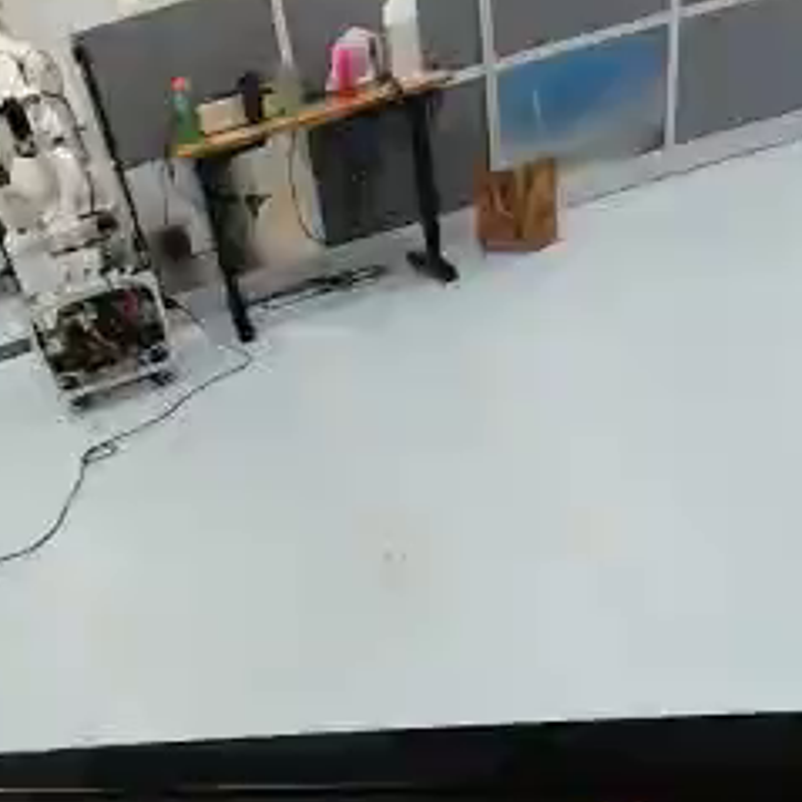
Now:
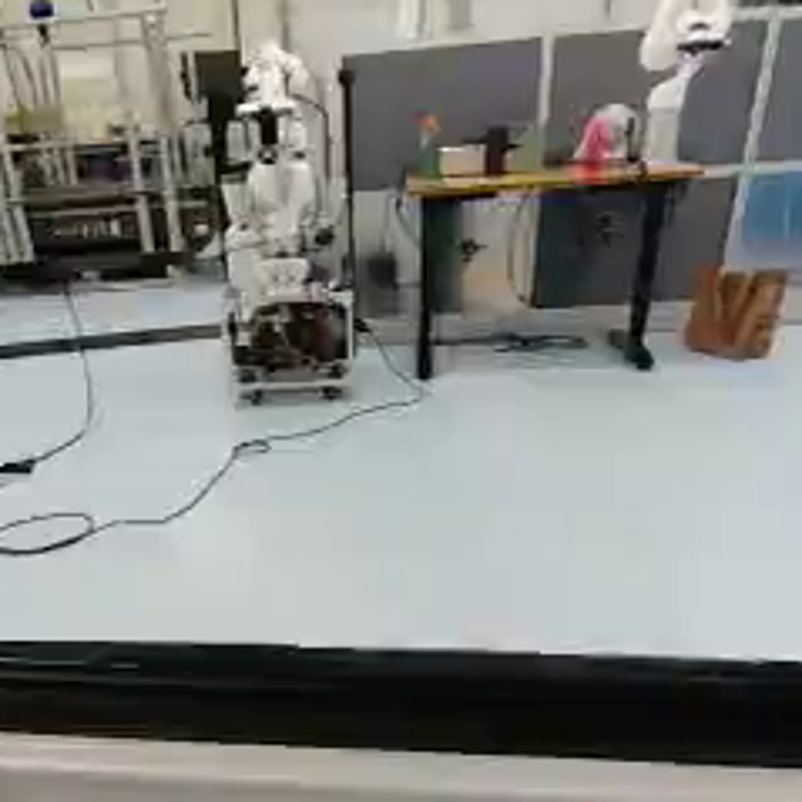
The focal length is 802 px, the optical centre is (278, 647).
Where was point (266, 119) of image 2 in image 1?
[13, 111]
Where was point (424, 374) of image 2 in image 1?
[246, 336]
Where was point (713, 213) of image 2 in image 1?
[471, 116]
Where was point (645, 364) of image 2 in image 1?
[451, 276]
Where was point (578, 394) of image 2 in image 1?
[398, 320]
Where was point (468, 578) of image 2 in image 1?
[354, 521]
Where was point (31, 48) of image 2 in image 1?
out of view
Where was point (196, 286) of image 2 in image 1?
out of view
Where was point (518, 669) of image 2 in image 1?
moved
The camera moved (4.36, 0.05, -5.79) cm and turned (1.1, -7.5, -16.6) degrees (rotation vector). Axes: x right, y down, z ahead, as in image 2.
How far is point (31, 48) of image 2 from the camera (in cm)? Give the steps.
In image 1: out of view, so can't triangulate
Estimated depth: about 578.4 cm
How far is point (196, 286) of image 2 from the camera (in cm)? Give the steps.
In image 1: out of view, so can't triangulate
Estimated depth: about 540.5 cm
